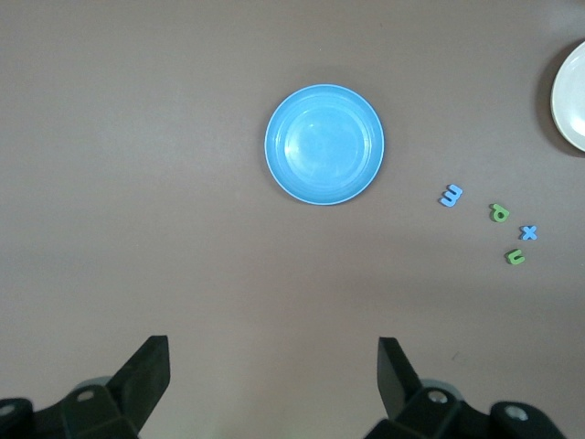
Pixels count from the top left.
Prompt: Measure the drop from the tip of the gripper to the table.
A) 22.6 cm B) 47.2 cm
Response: B

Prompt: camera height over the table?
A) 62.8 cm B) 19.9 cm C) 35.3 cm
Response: A

